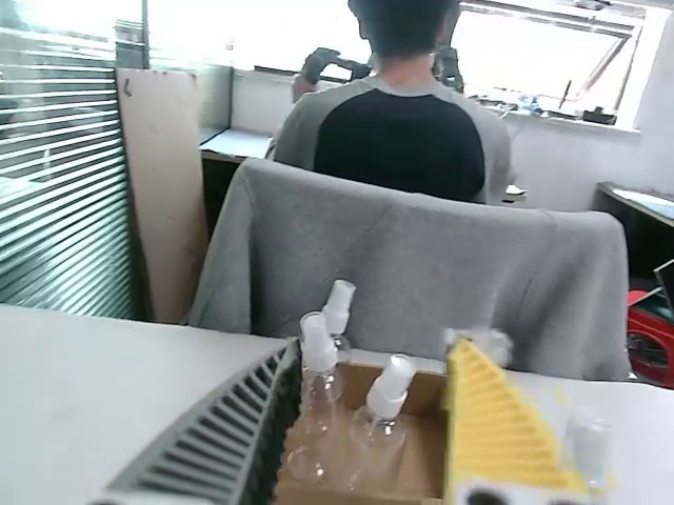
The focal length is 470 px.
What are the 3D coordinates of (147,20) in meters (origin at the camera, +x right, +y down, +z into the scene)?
(-0.466, -0.573, 1.168)

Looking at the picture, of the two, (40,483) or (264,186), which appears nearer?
(40,483)

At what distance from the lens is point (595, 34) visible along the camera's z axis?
2136mm

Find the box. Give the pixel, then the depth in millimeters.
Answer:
[422,463], 417 millimeters

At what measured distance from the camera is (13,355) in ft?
1.602

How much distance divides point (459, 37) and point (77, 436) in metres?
2.238

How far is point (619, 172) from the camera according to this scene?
7.409ft

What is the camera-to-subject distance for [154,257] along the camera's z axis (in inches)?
47.90

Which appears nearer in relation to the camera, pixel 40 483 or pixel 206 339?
pixel 40 483

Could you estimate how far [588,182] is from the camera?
7.476 feet

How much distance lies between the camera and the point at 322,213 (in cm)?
55.6

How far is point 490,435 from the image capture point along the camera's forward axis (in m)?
0.090

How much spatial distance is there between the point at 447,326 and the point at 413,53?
0.567 m

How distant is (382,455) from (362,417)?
30mm

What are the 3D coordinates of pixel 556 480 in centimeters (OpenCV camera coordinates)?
(3.6, 3.7, 7.8)

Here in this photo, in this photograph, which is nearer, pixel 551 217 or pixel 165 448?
pixel 165 448

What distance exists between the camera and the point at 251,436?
9.0 centimetres

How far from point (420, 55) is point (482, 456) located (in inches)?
36.08
